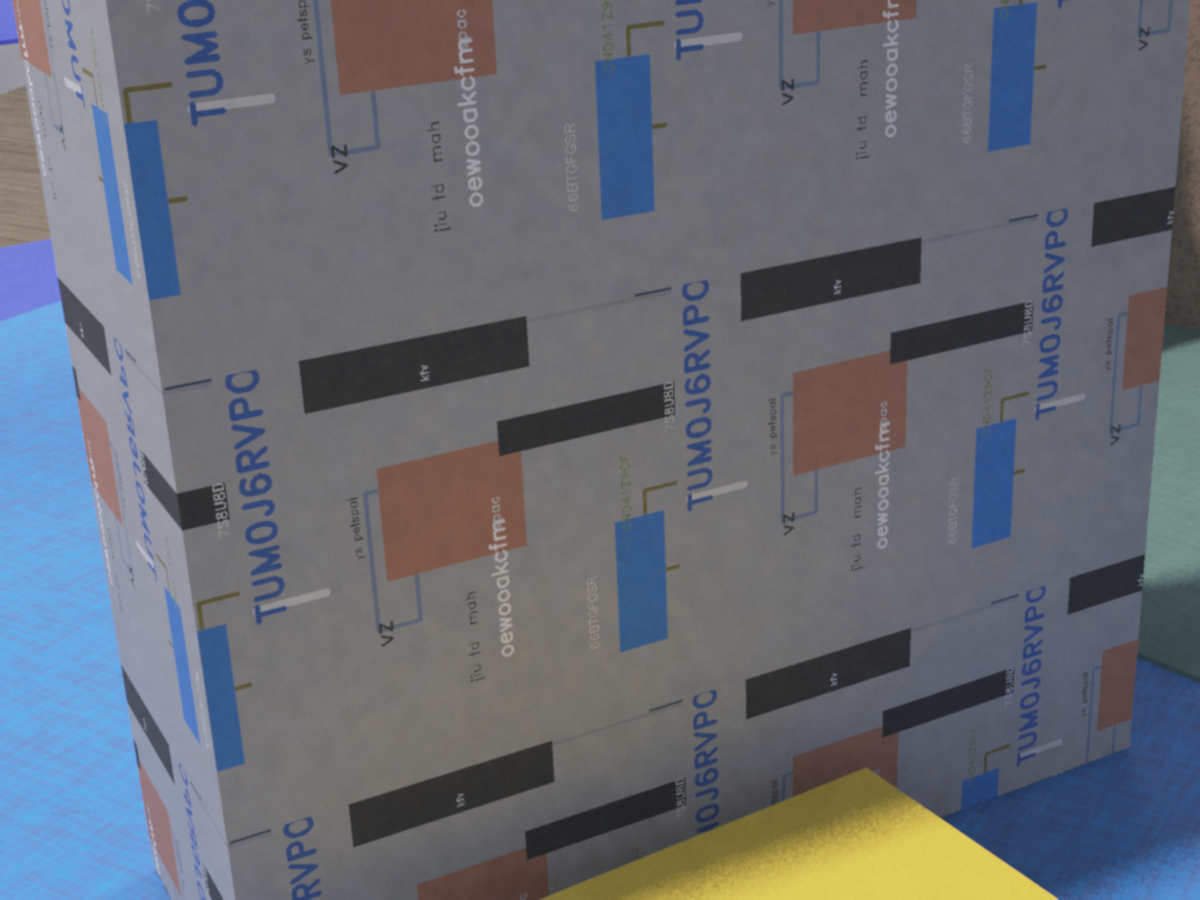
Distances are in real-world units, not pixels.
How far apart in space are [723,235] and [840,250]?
0.021m

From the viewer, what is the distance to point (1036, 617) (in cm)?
30.8

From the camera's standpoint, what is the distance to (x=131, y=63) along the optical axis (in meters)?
0.205

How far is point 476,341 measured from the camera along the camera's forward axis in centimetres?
23.8

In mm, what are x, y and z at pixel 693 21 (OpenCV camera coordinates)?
(13, -58, 239)

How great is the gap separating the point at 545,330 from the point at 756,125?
42 mm

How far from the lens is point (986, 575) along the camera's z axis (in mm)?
299

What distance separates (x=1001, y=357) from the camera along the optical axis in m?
0.285

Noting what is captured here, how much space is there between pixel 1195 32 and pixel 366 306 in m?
0.375

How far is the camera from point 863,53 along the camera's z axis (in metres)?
0.254

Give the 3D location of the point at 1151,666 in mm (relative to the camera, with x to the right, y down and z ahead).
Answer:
(113, 44, 361)

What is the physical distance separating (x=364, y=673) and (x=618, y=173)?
0.078 m

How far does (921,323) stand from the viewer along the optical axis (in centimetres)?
27.5

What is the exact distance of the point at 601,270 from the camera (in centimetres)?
24.4

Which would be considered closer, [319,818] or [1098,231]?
[319,818]

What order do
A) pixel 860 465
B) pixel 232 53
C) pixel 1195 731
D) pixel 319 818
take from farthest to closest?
pixel 1195 731 → pixel 860 465 → pixel 319 818 → pixel 232 53

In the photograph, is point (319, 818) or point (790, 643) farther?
point (790, 643)

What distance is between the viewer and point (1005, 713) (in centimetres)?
31.2

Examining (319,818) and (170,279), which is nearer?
(170,279)

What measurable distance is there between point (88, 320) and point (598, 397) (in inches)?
2.93

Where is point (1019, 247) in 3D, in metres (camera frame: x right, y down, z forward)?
(0.067, -0.032, 0.279)

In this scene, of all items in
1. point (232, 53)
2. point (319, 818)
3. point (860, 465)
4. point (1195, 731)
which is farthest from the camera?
point (1195, 731)

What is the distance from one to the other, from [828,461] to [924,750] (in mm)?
63
